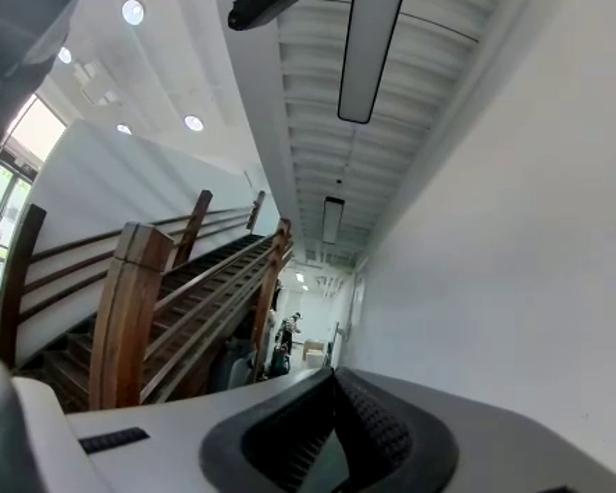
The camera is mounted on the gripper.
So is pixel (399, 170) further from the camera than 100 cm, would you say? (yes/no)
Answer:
Yes
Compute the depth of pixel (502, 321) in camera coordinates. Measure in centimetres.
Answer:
About 41.5 cm
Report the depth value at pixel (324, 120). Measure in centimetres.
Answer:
About 155.2 cm
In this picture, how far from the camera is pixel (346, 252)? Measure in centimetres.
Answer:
About 355.3 cm
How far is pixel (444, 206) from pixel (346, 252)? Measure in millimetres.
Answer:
About 2624 mm
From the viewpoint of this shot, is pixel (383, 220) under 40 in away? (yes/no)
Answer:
No
